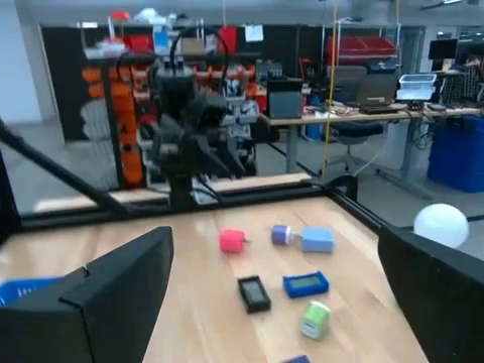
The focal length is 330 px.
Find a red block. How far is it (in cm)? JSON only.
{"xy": [233, 240], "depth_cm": 58.4}
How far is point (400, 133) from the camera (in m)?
3.072
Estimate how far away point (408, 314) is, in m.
0.089
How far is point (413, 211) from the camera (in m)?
2.561
